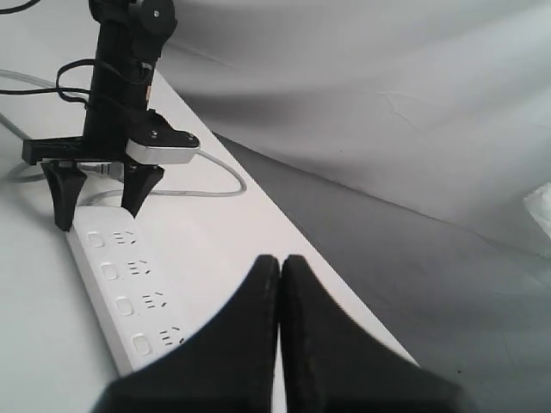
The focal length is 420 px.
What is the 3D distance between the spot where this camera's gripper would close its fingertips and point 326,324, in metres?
0.043

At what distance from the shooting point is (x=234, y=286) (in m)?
0.554

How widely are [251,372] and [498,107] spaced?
0.889m

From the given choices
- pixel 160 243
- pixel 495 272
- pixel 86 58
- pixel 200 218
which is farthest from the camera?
pixel 495 272

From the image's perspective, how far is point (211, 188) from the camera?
2.291 ft

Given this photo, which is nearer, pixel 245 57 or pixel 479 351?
pixel 479 351

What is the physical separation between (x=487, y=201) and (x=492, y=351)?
1.032 feet

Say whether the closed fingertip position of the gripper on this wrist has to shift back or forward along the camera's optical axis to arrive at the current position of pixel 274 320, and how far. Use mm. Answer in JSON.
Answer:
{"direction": "back", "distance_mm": 35}

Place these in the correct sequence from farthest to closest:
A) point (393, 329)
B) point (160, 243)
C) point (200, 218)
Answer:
point (393, 329) > point (200, 218) > point (160, 243)

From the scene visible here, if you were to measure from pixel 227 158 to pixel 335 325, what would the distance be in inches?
29.24

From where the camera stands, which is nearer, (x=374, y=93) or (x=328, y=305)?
(x=328, y=305)

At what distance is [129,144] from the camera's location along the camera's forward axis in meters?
0.399

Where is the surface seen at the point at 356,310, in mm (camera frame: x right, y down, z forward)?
(130, 191, 673)

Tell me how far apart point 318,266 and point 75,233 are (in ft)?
1.293

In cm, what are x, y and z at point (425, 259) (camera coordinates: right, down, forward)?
(33.3, 15.5, 94.0)

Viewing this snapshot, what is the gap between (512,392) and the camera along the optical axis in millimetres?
874

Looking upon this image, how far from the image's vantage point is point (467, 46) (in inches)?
32.39

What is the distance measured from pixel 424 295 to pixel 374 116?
414 mm

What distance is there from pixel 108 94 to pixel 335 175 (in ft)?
2.241

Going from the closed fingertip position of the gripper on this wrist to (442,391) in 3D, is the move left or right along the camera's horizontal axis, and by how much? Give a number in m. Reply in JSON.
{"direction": "right", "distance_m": 0.020}

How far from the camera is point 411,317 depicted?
97.5 centimetres

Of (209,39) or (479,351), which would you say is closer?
(479,351)

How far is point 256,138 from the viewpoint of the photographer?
112.6 centimetres

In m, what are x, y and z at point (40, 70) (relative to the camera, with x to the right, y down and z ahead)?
(-0.367, -0.185, 0.671)

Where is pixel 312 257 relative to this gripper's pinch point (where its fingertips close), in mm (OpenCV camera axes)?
(61, 82, 595)

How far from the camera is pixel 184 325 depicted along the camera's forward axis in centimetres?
42.5

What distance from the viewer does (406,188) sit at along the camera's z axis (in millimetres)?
937
